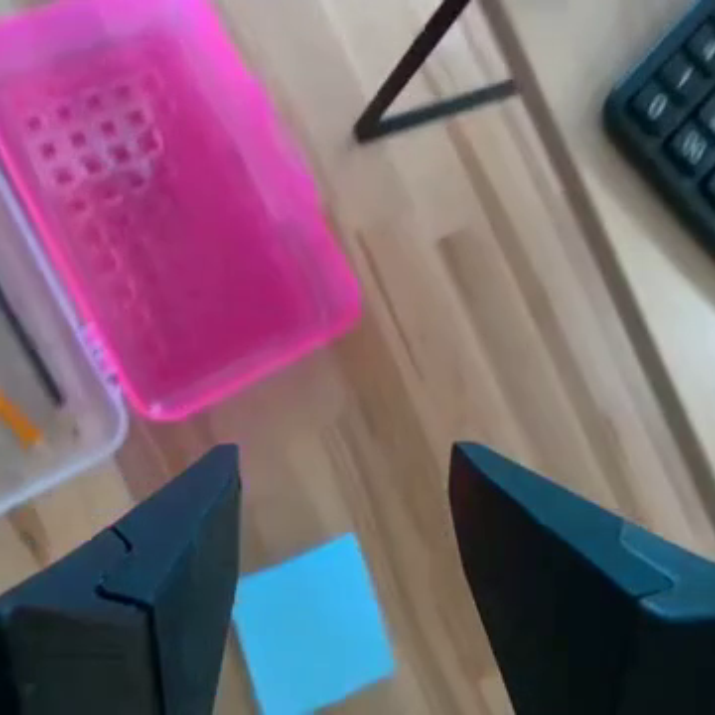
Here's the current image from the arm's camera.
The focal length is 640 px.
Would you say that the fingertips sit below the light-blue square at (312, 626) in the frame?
No.
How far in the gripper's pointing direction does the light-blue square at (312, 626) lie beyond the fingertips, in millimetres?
About 177 millimetres.
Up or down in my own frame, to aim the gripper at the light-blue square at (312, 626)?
Down.
